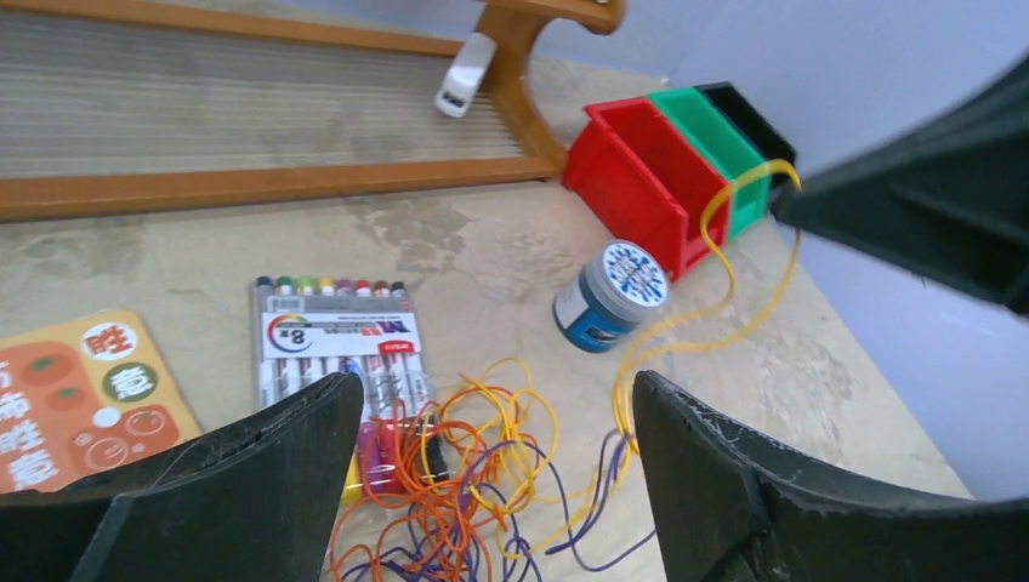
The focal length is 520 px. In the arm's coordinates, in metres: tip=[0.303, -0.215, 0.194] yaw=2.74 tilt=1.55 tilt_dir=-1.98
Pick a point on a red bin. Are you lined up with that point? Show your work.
Red bin: at (641, 176)
Going straight down, the gripper lands at: (354, 548)
Offset right in the image ≈ 0.172 m
Offset up in the image ≈ 0.314 m
Image right, in the arm's axes = (cos(yaw), sin(yaw)) = (cos(2.74), sin(2.74)) = (-0.920, 0.391)
Image up, in the arm's axes = (-sin(yaw), cos(yaw)) = (-0.391, -0.920)
Move = offset right × image right + offset up × image up = 0.172 × (-0.920, 0.391) + 0.314 × (-0.391, -0.920) = (-0.281, -0.222) m
Target = tip + move = (0.303, -0.215) + (-0.281, -0.222) = (0.022, -0.437) m
Length of the move = √((-0.281)² + (-0.222)²) = 0.358 m
Lined up (within 0.02 m)? 0.358 ≥ 0.02, so no
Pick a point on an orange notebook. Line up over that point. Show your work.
Orange notebook: at (95, 412)
Going straight down, the gripper lands at: (354, 548)
Offset right in the image ≈ -0.132 m
Offset up in the image ≈ 0.038 m
Image right, in the arm's axes = (cos(yaw), sin(yaw)) = (cos(2.74), sin(2.74)) = (-0.920, 0.391)
Image up, in the arm's axes = (-sin(yaw), cos(yaw)) = (-0.391, -0.920)
Move = offset right × image right + offset up × image up = -0.132 × (-0.920, 0.391) + 0.038 × (-0.391, -0.920) = (0.107, -0.087) m
Target = tip + move = (0.303, -0.215) + (0.107, -0.087) = (0.410, -0.302) m
Length of the move = √(0.107² + (-0.087)²) = 0.138 m
Lined up before the move (within 0.02 m)? 0.138 ≥ 0.02, so no
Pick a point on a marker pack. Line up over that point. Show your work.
Marker pack: at (334, 324)
Going straight down, the gripper lands at: (354, 548)
Offset right in the image ≈ -0.041 m
Offset up in the image ≈ 0.117 m
Image right, in the arm's axes = (cos(yaw), sin(yaw)) = (cos(2.74), sin(2.74)) = (-0.920, 0.391)
Image up, in the arm's axes = (-sin(yaw), cos(yaw)) = (-0.391, -0.920)
Move = offset right × image right + offset up × image up = -0.041 × (-0.920, 0.391) + 0.117 × (-0.391, -0.920) = (-0.008, -0.124) m
Target = tip + move = (0.303, -0.215) + (-0.008, -0.124) = (0.295, -0.339) m
Length of the move = √((-0.008)² + (-0.124)²) = 0.124 m
Lined up before the move (within 0.02 m)? 0.124 ≥ 0.02, so no
